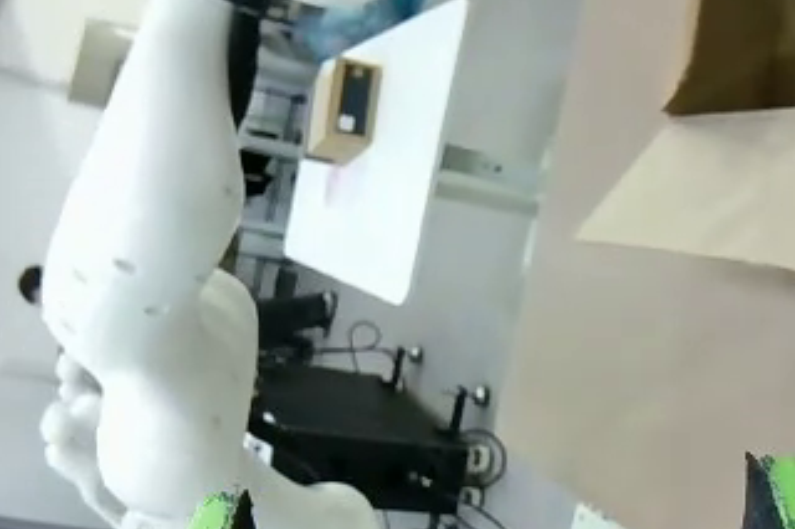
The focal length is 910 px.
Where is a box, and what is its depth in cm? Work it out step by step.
Location: (349, 83)
Opposite edges: (334, 162), (352, 59)
Apparent span = sqrt((352 - 334)^2 + (162 - 59)^2) = 105 px
Physical span: about 24.2 cm
Depth = focal length * physical span / apparent span = 910 * 24.2 / 105 = 209.7 cm
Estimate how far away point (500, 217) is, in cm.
316.9
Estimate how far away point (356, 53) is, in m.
2.247
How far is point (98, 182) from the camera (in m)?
0.468
